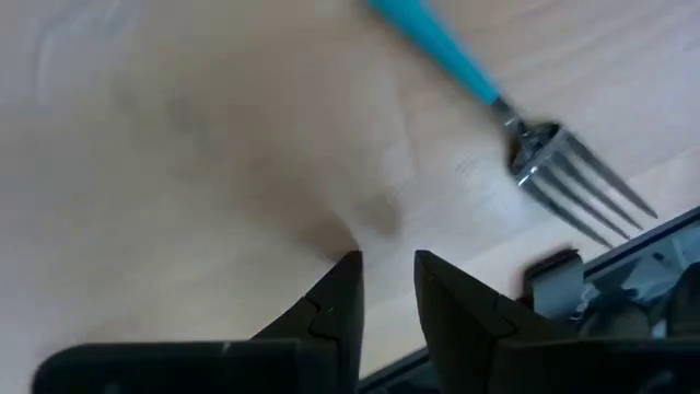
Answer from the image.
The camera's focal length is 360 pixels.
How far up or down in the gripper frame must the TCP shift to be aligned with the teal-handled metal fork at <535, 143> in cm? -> Up 3.4 centimetres
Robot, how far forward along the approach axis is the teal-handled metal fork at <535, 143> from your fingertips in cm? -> 1.5 centimetres
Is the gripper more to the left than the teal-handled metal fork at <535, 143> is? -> Yes
